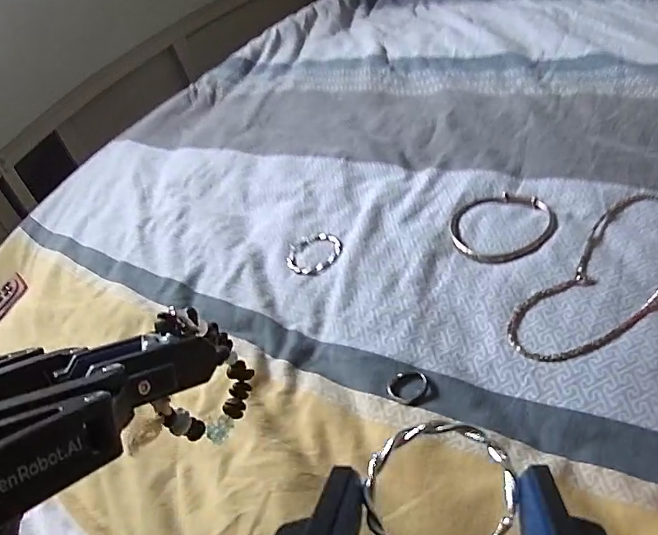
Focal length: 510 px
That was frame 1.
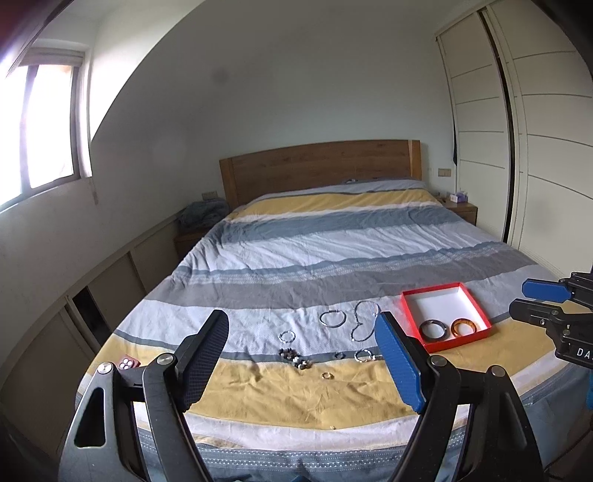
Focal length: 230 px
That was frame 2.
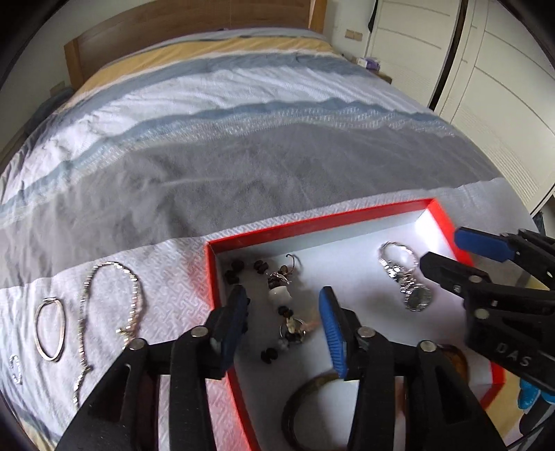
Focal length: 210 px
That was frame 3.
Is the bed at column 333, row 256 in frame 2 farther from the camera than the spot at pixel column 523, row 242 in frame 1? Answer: yep
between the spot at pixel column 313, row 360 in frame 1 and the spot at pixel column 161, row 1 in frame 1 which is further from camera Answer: spot at pixel column 161, row 1 in frame 1
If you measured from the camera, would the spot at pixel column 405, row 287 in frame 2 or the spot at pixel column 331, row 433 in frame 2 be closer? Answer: spot at pixel column 331, row 433 in frame 2
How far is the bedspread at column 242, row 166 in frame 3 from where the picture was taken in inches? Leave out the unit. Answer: 8.6
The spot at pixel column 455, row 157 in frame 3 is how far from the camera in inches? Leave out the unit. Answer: 11.9
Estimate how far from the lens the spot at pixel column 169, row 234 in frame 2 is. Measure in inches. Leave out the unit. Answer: 70.6
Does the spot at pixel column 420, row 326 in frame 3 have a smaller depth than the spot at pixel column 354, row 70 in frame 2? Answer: yep
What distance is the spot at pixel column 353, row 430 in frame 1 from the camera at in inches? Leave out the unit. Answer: 10.0
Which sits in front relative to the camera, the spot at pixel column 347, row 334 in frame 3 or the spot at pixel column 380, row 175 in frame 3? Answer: spot at pixel column 347, row 334 in frame 3
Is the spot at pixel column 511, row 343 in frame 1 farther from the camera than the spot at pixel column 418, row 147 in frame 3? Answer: nope
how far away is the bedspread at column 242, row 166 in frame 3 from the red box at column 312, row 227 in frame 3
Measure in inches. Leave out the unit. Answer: 4.6
